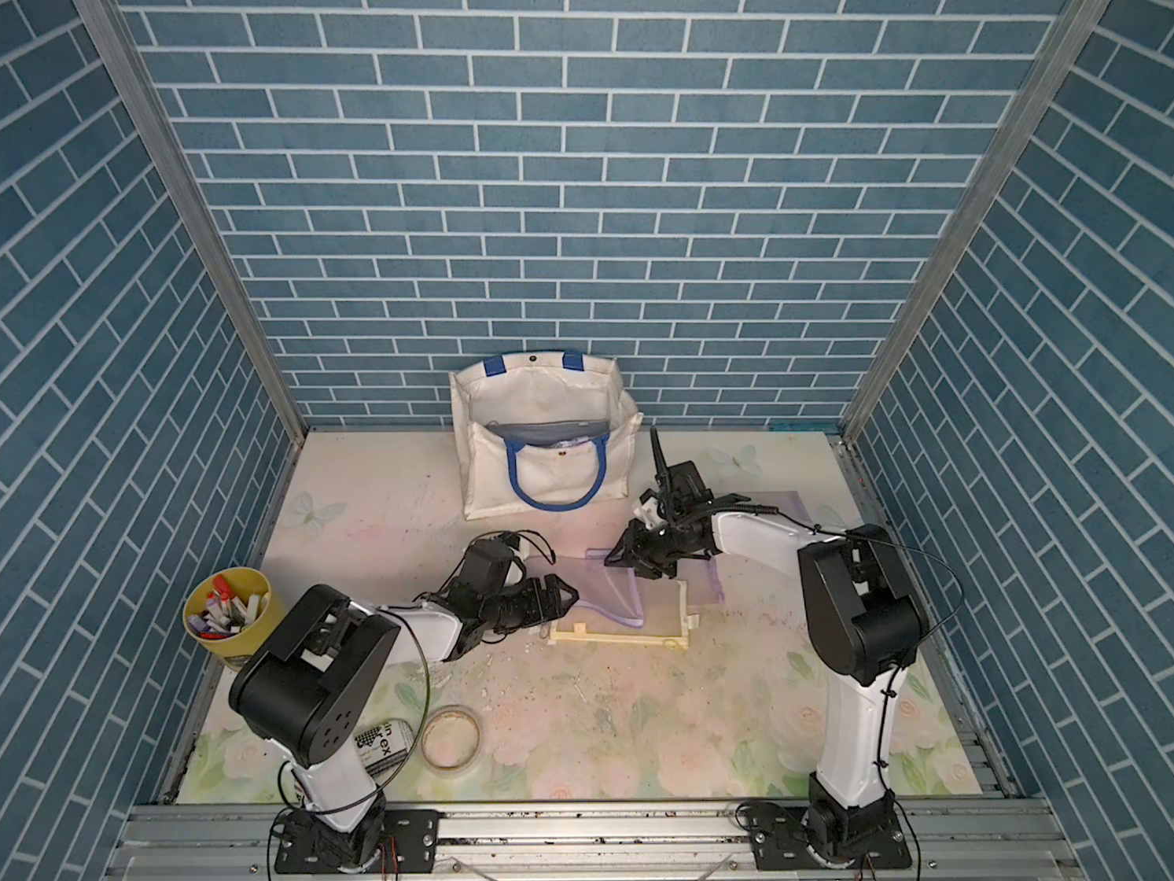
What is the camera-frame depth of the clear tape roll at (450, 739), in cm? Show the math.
Actual size ≈ 9.2 cm
Edges: (417, 739), (482, 739)
Apparent size = 482 - 417 = 65 px
Focal length ≈ 580 px
Distance from the camera = focal length · actual size / apparent size = 580 · 9.2 / 65 = 82.1 cm
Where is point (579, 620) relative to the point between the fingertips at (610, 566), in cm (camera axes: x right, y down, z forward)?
-5.5, 8.2, -3.7
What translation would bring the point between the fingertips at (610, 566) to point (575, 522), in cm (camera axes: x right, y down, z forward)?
-5.5, -6.8, 9.5
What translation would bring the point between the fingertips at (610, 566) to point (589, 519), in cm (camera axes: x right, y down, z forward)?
-3.0, -7.3, 10.2
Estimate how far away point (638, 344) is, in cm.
111.1
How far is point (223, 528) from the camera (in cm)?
100.1
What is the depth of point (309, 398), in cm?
121.4
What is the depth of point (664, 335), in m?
1.10
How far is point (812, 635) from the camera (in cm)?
58.3
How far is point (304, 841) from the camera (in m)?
0.75
